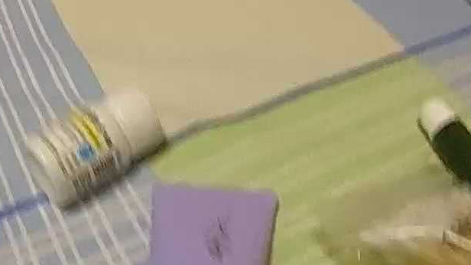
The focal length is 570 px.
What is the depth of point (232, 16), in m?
0.272
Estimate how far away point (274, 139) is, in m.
0.227
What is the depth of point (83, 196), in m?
0.210
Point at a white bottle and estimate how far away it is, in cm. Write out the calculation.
Pixel: (85, 149)
Edge pixels: (72, 109), (116, 178)
Size in pixels = sqrt((116 - 72)^2 + (178 - 109)^2) = 82 px
True size: about 3.0 cm
Depth = focal length * true size / size in pixels = 570 * 3.0 / 82 = 20.9 cm
